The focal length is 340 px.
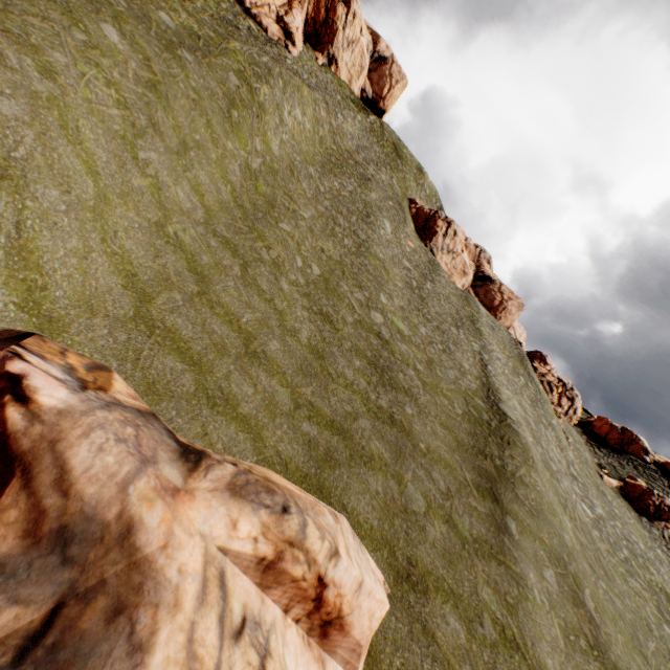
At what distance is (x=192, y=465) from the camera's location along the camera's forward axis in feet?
24.1

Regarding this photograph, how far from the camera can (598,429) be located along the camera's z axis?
53062mm

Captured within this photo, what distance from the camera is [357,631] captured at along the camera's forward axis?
319 inches

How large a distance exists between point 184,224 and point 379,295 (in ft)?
52.5

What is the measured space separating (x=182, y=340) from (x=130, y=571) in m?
7.73

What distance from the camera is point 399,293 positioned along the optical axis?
30.5 metres

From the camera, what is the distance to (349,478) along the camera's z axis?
12.9 meters

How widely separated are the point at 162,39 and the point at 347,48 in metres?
52.6

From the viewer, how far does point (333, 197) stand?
32.1m

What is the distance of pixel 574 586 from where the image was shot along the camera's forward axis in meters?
17.2

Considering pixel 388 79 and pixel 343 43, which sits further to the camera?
pixel 388 79

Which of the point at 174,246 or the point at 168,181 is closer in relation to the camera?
the point at 174,246

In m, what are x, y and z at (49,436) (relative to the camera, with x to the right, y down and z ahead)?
(-4.24, 1.50, 4.98)

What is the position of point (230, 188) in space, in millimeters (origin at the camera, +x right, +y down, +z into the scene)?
(-6049, -8480, 19453)

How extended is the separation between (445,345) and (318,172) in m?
20.5

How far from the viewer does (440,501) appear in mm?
15148

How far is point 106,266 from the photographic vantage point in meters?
10.5

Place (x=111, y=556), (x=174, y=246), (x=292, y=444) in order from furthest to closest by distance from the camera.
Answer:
1. (x=174, y=246)
2. (x=292, y=444)
3. (x=111, y=556)

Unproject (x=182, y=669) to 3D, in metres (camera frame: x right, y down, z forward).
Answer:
(-2.08, 4.56, 4.57)

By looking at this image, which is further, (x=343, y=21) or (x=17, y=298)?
(x=343, y=21)

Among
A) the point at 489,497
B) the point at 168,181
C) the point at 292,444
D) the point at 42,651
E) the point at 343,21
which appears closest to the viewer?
the point at 42,651

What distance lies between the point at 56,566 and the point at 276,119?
30.1 meters

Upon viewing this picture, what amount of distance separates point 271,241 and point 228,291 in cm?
655
